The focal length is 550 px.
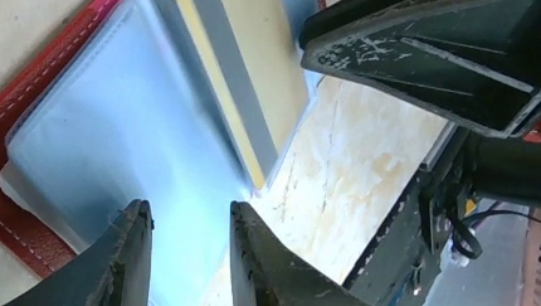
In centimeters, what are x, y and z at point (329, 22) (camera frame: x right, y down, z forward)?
(2.1, -4.9, 20.9)

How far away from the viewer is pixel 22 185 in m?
0.122

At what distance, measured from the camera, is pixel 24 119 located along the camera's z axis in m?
0.121

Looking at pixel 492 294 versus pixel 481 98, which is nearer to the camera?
pixel 481 98

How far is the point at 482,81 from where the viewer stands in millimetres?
211

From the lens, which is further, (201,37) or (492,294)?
(492,294)

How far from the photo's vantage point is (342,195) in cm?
30.4

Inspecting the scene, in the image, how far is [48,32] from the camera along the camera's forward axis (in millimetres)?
130

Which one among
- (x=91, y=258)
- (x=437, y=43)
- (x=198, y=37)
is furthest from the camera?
(x=437, y=43)

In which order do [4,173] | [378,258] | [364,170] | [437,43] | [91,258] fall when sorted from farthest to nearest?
[378,258]
[364,170]
[437,43]
[4,173]
[91,258]

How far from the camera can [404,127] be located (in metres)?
0.364

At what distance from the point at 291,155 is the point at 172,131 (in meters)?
0.091

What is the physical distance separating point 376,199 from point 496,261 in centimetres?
42.3

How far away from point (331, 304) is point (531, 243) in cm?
87.5

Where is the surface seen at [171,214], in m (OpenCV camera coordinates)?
(-0.032, 0.020, 0.170)

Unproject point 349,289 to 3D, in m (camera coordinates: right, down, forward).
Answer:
(0.045, 0.080, 0.333)

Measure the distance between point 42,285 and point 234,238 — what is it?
53 mm

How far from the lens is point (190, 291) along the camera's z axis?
7.20 inches

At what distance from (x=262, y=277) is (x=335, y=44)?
0.124 m

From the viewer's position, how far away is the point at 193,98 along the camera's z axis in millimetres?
171

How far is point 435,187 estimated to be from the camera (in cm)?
41.6

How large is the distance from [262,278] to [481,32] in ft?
0.460
